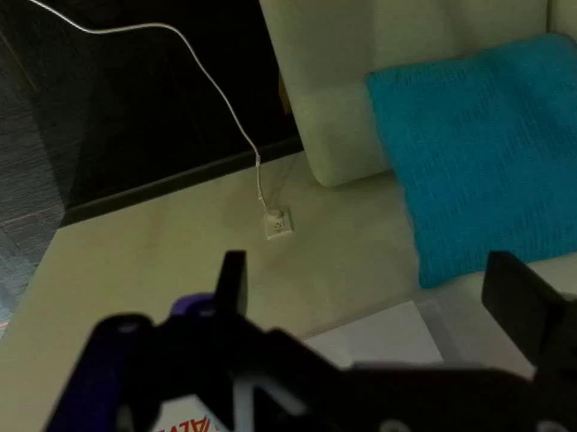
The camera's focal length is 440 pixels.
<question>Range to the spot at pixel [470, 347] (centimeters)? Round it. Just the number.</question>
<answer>74</answer>
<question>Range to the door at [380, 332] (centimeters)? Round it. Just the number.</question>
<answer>74</answer>
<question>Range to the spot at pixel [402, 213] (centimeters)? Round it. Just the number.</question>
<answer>101</answer>
